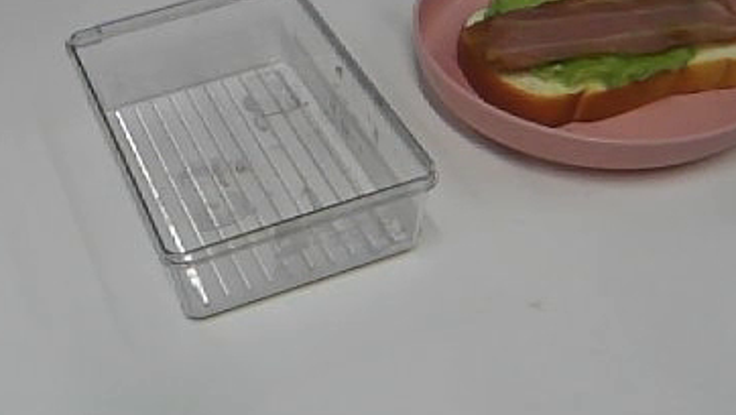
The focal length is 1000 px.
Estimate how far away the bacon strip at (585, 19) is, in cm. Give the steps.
Real size ≈ 14.2 cm
Edge pixels: (466, 37), (724, 0)
Size in pixels = sqrt((724 - 466)^2 + (37 - 0)^2) = 261 px
Distance = focal length * real size / size in pixels = 1000 * 14.2 / 261 = 54.4 cm
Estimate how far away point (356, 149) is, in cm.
54.0
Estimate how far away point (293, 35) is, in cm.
57.3
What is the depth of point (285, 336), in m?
0.462
